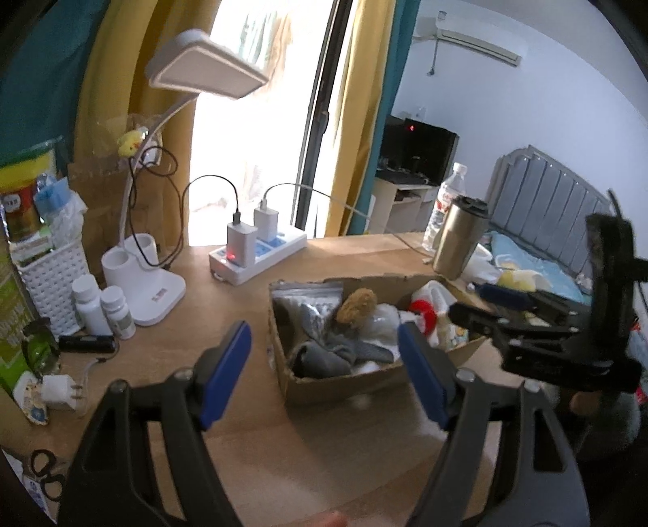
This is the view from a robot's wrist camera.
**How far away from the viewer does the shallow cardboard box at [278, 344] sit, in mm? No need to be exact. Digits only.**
203

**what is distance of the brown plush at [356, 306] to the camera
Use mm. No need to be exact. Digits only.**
255

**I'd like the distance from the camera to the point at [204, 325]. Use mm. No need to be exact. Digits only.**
278

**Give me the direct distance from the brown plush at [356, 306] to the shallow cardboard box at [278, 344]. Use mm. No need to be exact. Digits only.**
93

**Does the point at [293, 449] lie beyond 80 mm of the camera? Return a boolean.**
True

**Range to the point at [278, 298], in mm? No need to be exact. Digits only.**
256

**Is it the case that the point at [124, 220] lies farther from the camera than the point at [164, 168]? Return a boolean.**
False

